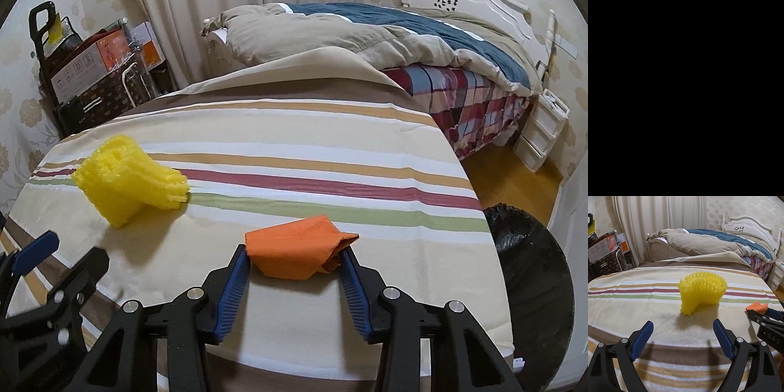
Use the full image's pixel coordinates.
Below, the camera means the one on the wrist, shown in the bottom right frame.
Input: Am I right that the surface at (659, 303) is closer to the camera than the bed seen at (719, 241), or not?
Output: yes
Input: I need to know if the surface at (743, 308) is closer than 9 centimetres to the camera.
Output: no
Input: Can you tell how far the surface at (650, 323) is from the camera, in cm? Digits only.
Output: 10.6
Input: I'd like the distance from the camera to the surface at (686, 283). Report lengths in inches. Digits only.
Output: 4.9
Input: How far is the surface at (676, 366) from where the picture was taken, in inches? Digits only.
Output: 3.7
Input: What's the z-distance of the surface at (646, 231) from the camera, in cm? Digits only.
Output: 131.1
